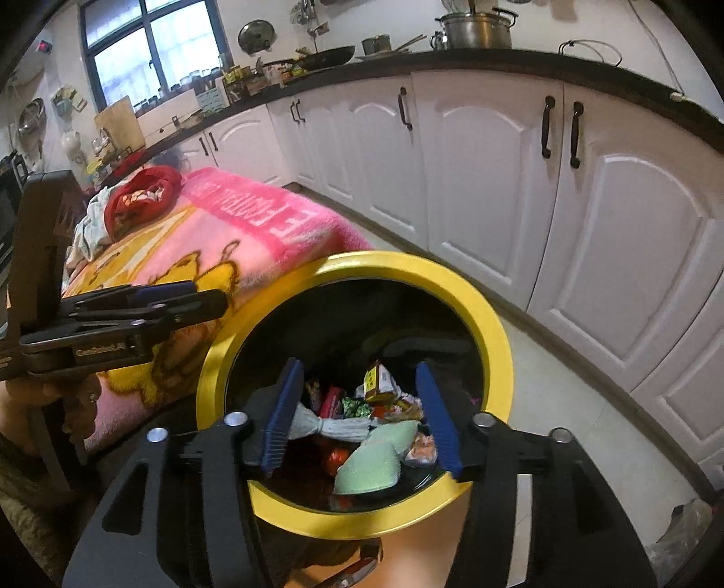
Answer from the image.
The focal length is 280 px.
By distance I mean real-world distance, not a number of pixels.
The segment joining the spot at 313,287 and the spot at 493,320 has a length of 192 millimetres.
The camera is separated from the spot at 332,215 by 302 millimetres.
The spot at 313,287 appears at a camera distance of 309 millimetres.
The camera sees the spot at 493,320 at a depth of 207 millimetres.
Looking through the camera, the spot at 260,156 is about 1487 millimetres away.
